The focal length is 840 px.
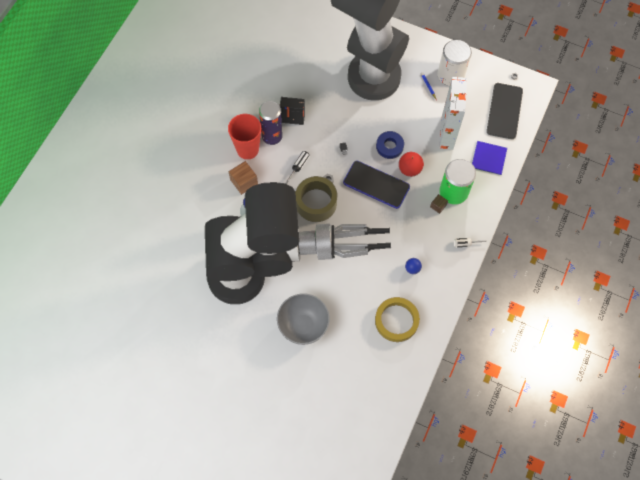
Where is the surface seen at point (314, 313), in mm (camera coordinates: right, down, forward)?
(-13, 173, 1984)

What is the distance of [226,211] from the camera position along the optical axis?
209.3 cm

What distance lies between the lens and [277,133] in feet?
6.94

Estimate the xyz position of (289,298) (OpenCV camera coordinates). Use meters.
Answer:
(-0.071, 0.135, 1.953)

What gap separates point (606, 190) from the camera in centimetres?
311.3

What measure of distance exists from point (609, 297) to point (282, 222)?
5.576ft

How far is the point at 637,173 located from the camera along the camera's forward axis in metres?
3.14

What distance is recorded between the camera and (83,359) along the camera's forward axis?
1948 mm

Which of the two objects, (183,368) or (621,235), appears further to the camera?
(621,235)

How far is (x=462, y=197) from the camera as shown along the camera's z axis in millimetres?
2066

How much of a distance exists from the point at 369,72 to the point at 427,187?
33.0 cm

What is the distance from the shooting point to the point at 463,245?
2.04 meters

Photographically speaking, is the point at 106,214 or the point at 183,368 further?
the point at 106,214

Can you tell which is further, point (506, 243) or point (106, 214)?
point (506, 243)

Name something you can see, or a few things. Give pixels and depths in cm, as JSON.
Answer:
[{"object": "box", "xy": [453, 113], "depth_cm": 200.3}]

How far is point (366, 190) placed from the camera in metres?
2.11

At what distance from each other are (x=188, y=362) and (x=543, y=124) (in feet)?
6.11

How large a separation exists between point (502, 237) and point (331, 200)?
1172mm
